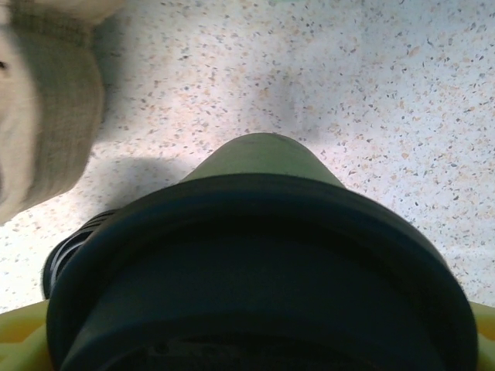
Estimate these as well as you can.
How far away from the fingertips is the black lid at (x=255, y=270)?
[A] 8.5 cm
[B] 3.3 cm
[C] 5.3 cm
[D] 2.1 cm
C

